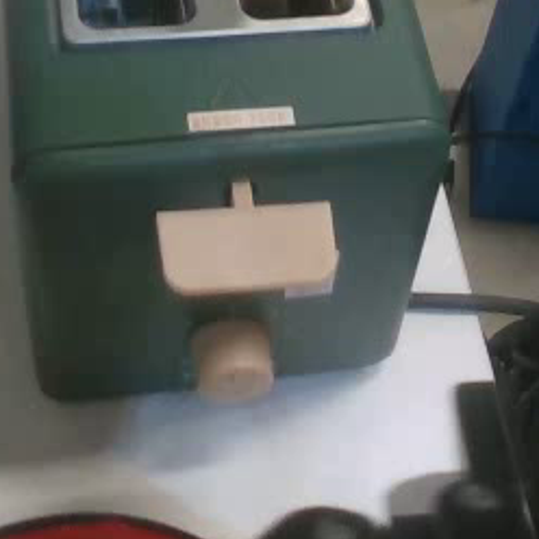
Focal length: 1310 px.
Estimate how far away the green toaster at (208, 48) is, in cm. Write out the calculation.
True span ≈ 12.2 cm
Opposite edges: (7, 63), (419, 33)
Span in the image = √((419 - 7)² + (63 - 33)²) = 413 px
Depth = focal length · true span / span in the image = 1310 · 12.2 / 413 = 38.7 cm
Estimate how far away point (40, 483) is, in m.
0.475
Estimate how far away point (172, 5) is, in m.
0.452
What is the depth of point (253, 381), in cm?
44.7
